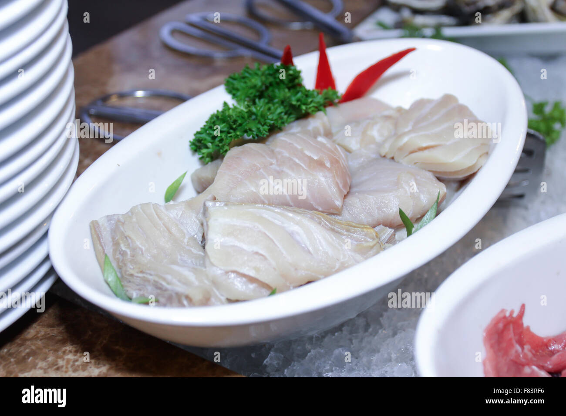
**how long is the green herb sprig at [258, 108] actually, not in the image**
10.1 centimeters.

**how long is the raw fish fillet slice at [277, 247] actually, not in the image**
9.4 centimeters.

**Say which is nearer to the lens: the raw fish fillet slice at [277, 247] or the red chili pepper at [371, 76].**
The raw fish fillet slice.

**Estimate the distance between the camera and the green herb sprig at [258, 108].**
53.3 centimeters.

